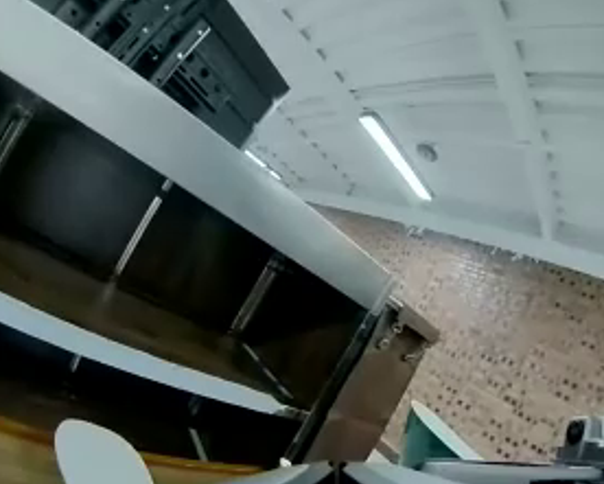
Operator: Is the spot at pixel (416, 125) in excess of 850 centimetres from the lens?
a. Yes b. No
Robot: b
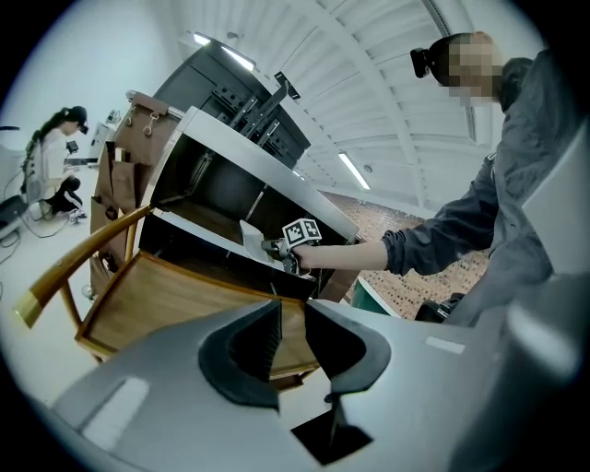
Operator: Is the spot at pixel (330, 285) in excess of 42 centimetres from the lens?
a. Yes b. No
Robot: a
